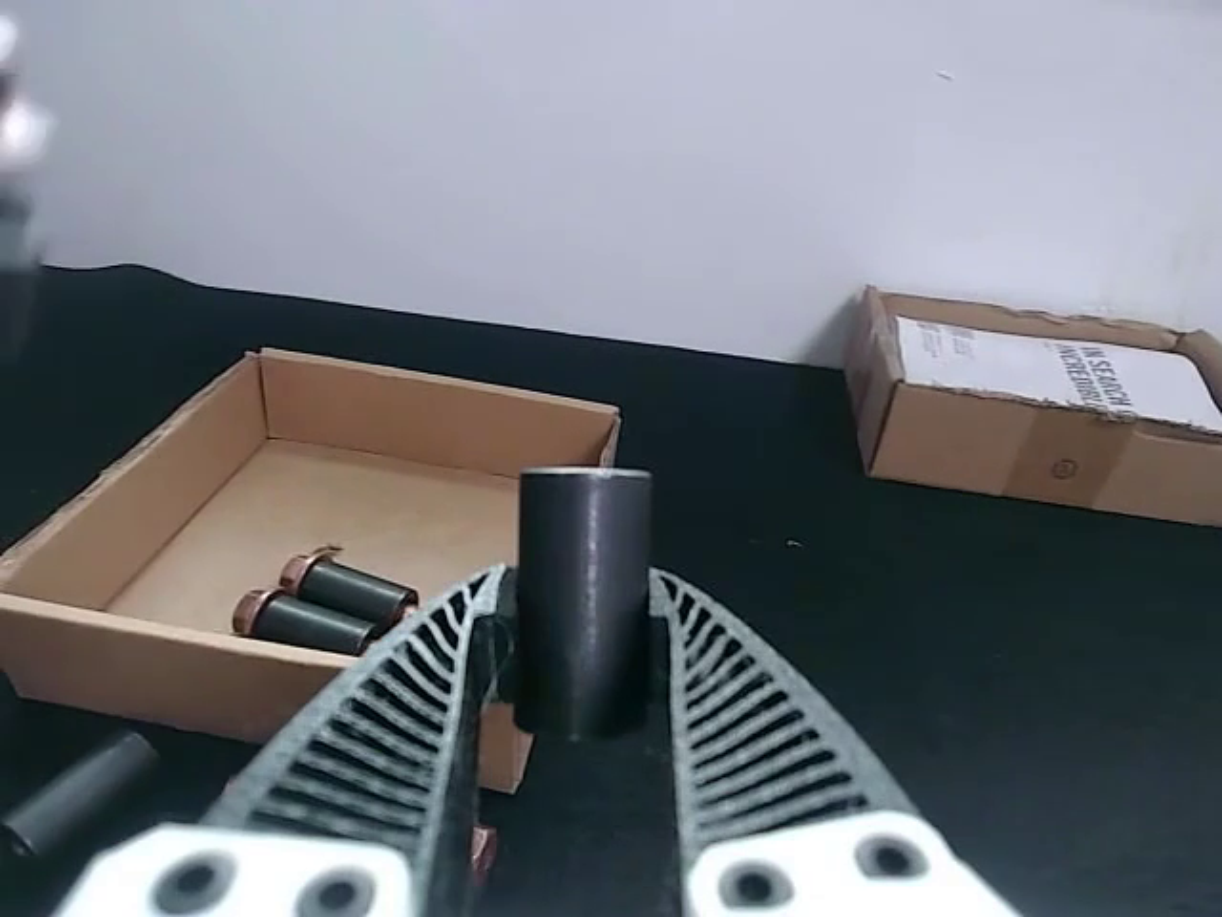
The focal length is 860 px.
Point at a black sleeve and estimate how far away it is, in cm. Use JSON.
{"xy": [583, 537], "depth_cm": 12.0}
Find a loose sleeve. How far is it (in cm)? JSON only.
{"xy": [77, 793], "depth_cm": 23.1}
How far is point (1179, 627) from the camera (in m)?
0.333
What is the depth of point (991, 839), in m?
0.252
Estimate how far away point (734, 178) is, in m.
0.455
